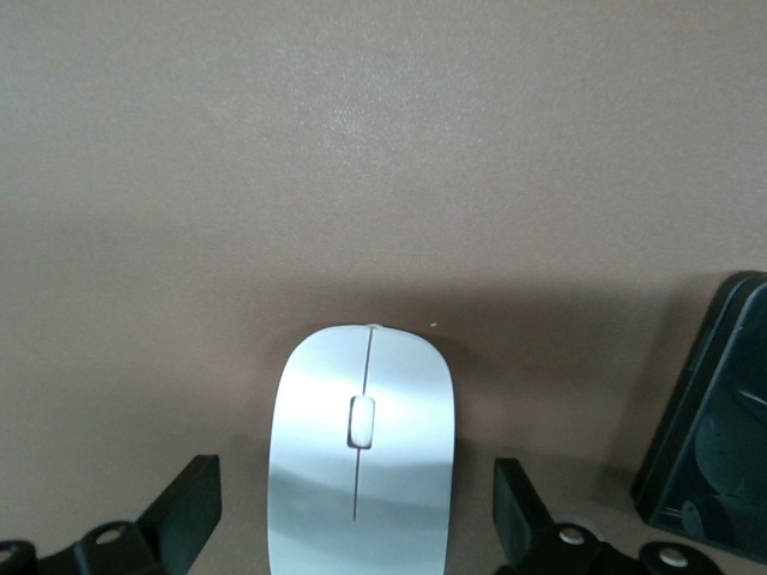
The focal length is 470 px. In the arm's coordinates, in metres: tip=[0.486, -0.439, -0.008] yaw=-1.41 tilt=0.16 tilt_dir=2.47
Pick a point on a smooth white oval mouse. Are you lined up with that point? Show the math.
Smooth white oval mouse: pixel (363, 449)
Where the gripper would land: (358, 468)
Error right in the picture: about 0.006 m
Error up in the picture: about 0.017 m
Picture right, in the arm's axes = (cos(yaw), sin(yaw)) = (cos(-1.41), sin(-1.41)) = (0.160, -0.987)
Picture up, in the arm's axes = (-sin(yaw), cos(yaw)) = (0.987, 0.160)
Move = error right * picture right + error up * picture up = 0.006 * (0.160, -0.987) + 0.017 * (0.987, 0.160) = (0.018, -0.003) m
Target = tip + move = (0.486, -0.439) + (0.018, -0.003) = (0.504, -0.442) m
Length of the move = sqrt(0.018^2 + (-0.003)^2) = 0.018 m
Lined up (within 0.02 m)? 0.018 < 0.02, so yes
